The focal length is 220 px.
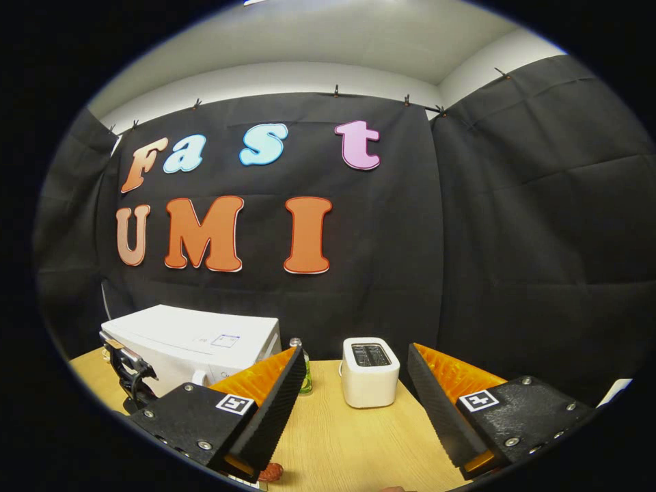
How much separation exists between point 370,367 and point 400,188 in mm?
728

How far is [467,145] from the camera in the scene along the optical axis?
702 mm

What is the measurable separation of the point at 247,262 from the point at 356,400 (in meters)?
0.607

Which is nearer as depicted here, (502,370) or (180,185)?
(502,370)

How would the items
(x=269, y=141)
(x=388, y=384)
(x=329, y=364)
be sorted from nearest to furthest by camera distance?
(x=388, y=384), (x=329, y=364), (x=269, y=141)

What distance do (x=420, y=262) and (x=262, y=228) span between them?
0.613 metres

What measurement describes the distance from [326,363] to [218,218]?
2.345 ft

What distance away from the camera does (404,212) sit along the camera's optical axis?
0.803 metres

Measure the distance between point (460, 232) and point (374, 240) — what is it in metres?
0.350

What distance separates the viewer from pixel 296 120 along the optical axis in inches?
31.22

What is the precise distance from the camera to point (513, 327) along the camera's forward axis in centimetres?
45.1

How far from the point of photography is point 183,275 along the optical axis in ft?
2.371

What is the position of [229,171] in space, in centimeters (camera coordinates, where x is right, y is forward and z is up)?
(-40.0, 75.9, 33.4)

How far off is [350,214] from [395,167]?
307 millimetres

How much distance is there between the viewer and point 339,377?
568mm

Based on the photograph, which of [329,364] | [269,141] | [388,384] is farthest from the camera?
[269,141]

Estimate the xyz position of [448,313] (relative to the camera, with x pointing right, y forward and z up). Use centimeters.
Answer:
(47.4, 73.4, -30.6)

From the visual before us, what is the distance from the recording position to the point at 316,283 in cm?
75.9

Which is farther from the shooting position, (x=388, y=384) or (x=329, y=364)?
(x=329, y=364)

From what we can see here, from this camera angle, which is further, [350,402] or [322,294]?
[322,294]

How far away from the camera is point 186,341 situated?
0.336 meters

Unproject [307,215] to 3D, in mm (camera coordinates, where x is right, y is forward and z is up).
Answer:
(-73, 771, 123)

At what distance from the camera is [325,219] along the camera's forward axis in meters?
0.776
